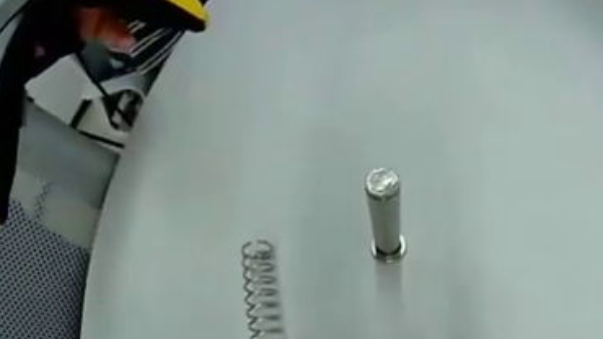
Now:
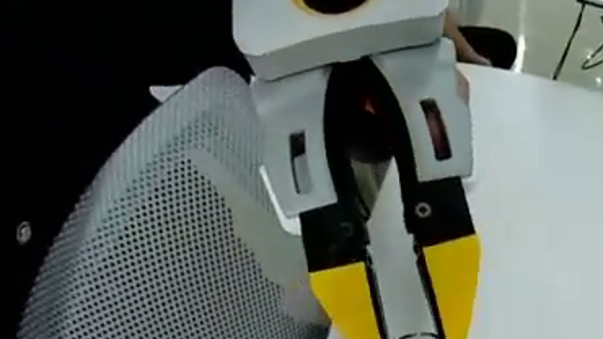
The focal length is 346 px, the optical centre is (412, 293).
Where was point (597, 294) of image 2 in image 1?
[346, 118]
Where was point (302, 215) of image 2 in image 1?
moved
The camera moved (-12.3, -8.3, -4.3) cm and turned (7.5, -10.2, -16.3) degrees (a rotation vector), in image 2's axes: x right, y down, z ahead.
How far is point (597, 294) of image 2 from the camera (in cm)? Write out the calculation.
Match in image 1: (346, 118)
Lens distortion: too large to triangulate
Estimated depth ≈ 24.4 cm
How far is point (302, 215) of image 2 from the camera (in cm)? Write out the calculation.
Match in image 1: it moved, so can't triangulate
Estimated depth ≈ 12.0 cm
